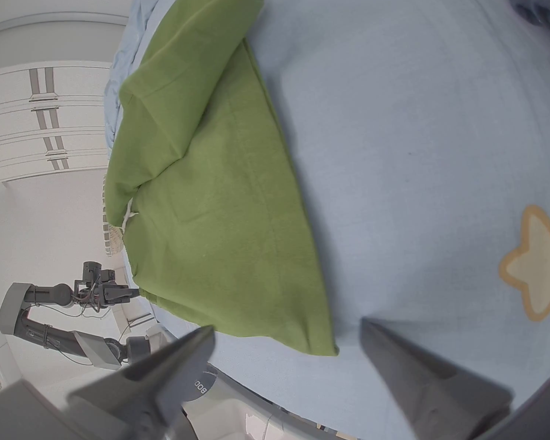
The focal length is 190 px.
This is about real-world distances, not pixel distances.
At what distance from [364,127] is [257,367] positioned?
0.189 m

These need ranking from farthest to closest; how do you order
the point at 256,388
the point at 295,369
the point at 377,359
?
the point at 256,388 → the point at 295,369 → the point at 377,359

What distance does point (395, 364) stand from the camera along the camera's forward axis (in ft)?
0.182

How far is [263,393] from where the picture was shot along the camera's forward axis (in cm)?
14.8

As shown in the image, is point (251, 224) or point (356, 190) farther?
point (251, 224)

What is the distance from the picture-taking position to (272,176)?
0.096m

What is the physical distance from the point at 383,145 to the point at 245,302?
11.9 centimetres

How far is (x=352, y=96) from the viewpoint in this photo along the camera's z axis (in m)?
0.068

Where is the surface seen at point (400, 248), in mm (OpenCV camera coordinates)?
(47, 10, 63)

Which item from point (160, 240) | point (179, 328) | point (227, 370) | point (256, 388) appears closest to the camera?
point (256, 388)

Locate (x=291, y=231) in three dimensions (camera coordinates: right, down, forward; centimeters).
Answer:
(0.8, 0.5, 9.3)

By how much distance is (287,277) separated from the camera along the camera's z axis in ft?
0.317

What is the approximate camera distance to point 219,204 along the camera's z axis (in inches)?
5.02

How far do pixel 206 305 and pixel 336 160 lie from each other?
0.492 ft

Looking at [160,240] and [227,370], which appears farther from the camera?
[160,240]

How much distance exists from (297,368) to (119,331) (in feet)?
11.867

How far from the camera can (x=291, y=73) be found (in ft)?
0.280

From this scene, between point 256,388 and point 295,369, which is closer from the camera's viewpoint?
point 295,369

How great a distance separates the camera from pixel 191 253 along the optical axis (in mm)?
168

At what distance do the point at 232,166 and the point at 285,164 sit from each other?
0.127 feet

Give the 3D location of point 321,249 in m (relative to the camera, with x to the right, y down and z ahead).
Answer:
(0.021, 0.014, 0.087)

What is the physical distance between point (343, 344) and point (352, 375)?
0.023 metres

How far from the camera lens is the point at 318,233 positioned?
8.7cm
